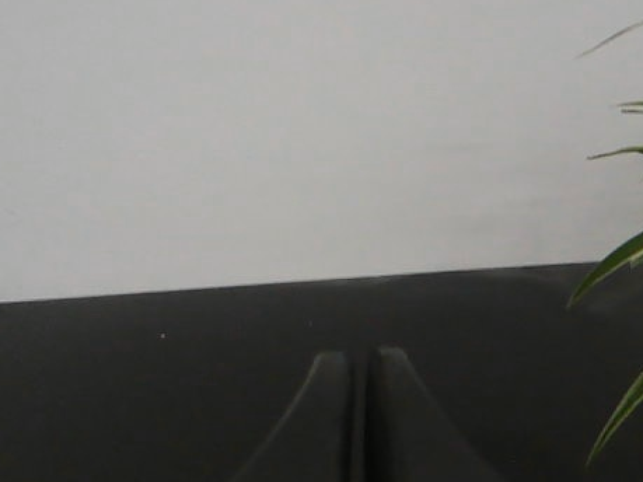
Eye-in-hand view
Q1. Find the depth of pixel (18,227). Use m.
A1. About 0.842 meters.

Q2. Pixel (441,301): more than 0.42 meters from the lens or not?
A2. Yep.

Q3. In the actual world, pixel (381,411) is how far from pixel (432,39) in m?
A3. About 0.744 meters.

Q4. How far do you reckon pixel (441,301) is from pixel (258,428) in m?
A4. About 0.298 meters.

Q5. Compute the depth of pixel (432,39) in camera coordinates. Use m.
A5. About 0.785 meters.

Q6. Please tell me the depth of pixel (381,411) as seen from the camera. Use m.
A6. About 0.095 meters.

